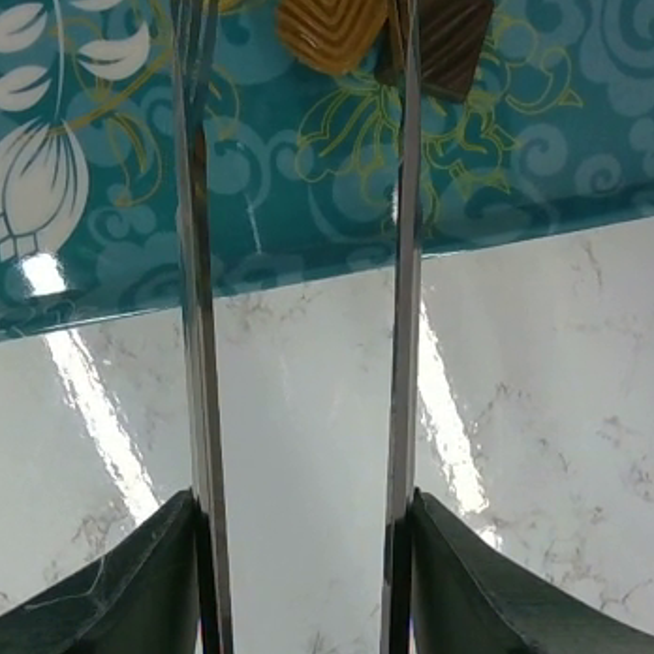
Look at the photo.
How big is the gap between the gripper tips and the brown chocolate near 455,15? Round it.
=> Around 0.13 metres.
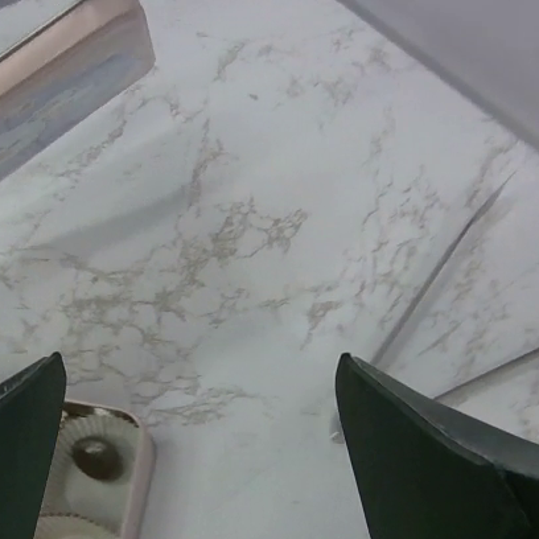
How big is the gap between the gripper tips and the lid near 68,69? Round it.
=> Around 0.14 metres.
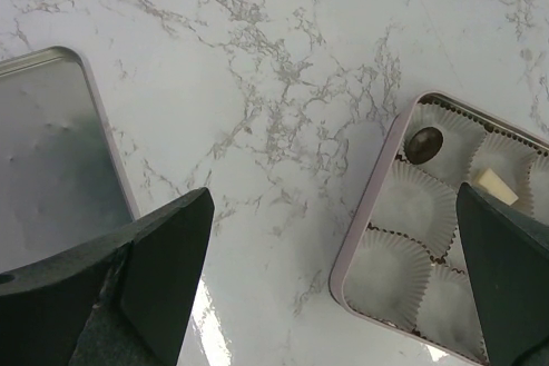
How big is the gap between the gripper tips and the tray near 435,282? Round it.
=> Around 0.22 metres.
